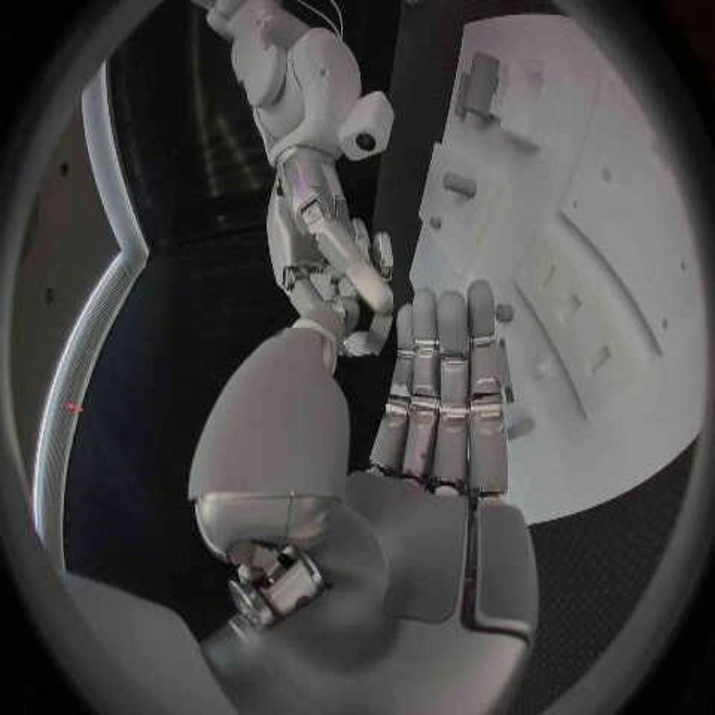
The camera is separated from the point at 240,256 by 112.9 cm.
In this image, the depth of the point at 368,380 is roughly 76.7 cm.
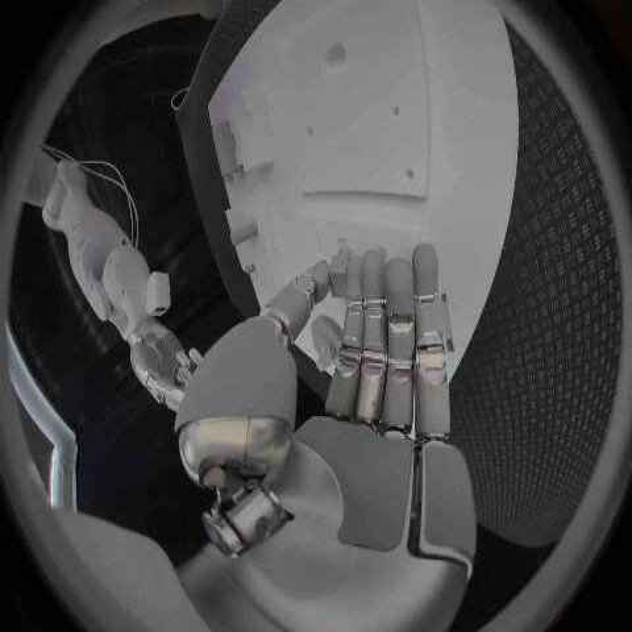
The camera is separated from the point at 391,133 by 8.1 cm.
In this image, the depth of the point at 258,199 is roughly 21.3 cm.
